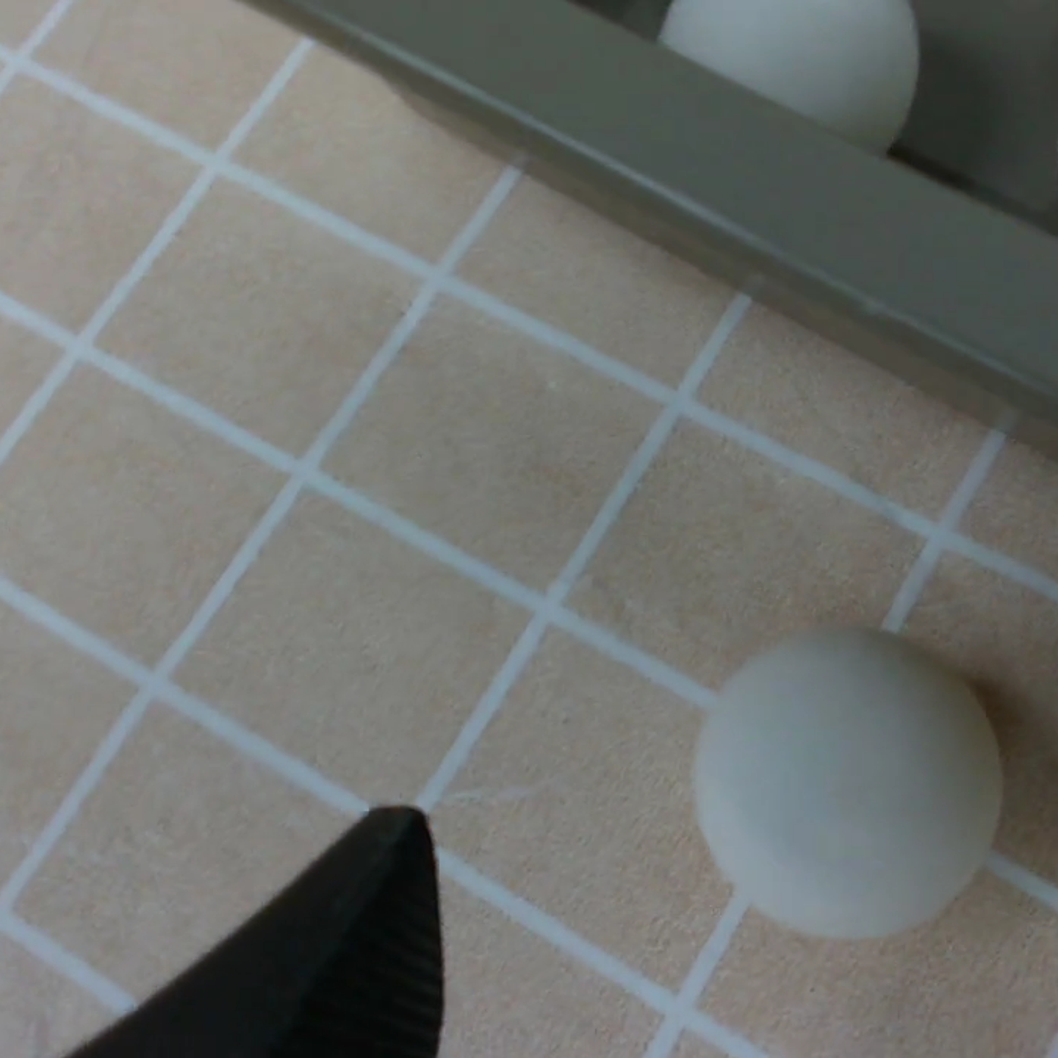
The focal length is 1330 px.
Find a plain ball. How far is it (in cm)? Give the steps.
Position in the image: (847, 761)
Endpoints: (847, 629), (847, 938)
Apparent size = 938 - 629 = 309 px
True size ≈ 3.8 cm
Depth = focal length * true size / apparent size = 1330 * 3.8 / 309 = 16.4 cm
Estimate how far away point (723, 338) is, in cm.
21.9
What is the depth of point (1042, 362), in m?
0.12
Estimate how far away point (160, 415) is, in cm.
22.3
